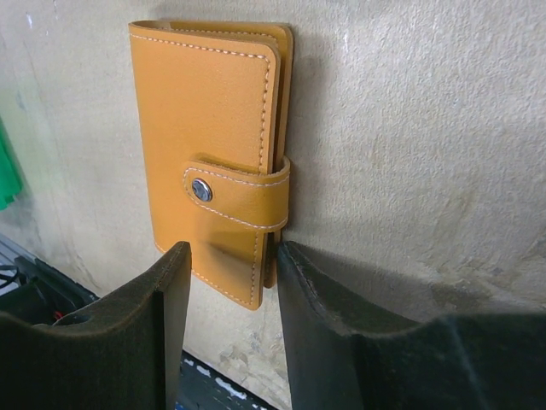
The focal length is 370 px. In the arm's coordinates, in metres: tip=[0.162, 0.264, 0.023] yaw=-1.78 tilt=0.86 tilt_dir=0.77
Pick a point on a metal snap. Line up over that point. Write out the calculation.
Metal snap: pixel (201, 190)
Where the gripper would land: (233, 248)
Error right in the picture ≈ -0.009 m
Error up in the picture ≈ 0.026 m
Picture right, in the arm's axes = (cos(yaw), sin(yaw)) = (cos(-1.78), sin(-1.78)) = (-0.208, -0.978)
Picture up, in the arm's axes = (-sin(yaw), cos(yaw)) = (0.978, -0.208)
Move = error right × picture right + error up × picture up = -0.009 × (-0.208, -0.978) + 0.026 × (0.978, -0.208) = (0.027, 0.003) m
New position = tip + move = (0.162, 0.264) + (0.027, 0.003) = (0.189, 0.267) m
Distance to move = √(0.027² + 0.003²) = 0.027 m
Lined up before the move (within 0.02 m)? 0.027 ≥ 0.02, so no
